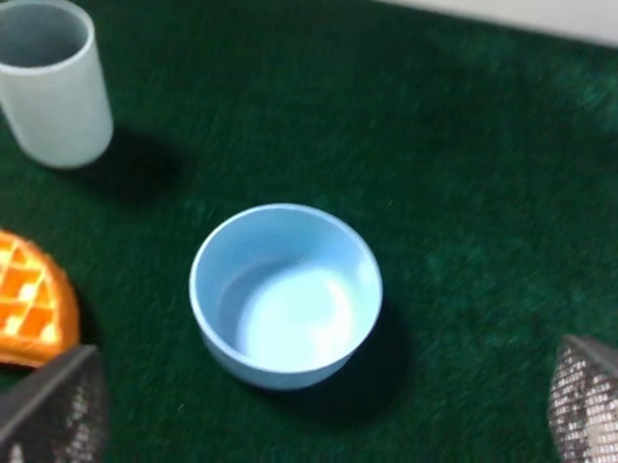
How far ahead along the tool axis is the pale blue round plastic bowl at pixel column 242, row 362 from the TCP? No need to be exact. Write numbers in words. -> one hundred seventy-one millimetres
Sideways move to line up with the pale blue round plastic bowl, please. No need to be exact. Write numbers in words. -> left thirty-nine millimetres
